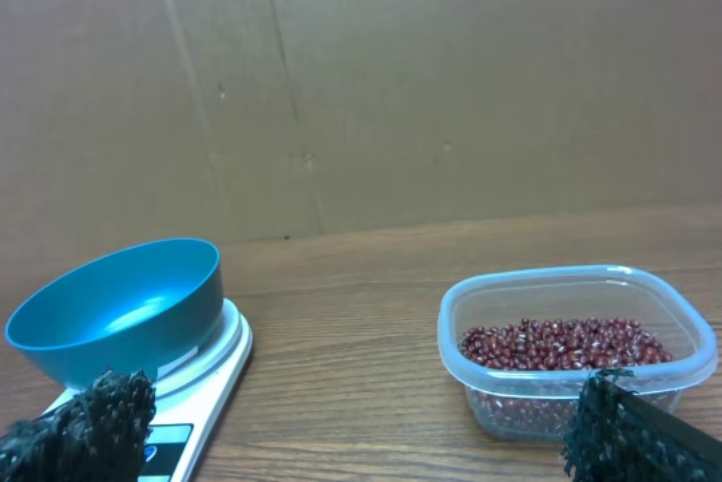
With respect to the gripper tips, the lateral displacement of the white scale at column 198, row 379 is 14 cm left.
The distance from the fingertips to the blue bowl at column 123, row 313 is 41 cm.
In the pointing direction, the distance still to close between the jaws and the white scale is 20 cm.
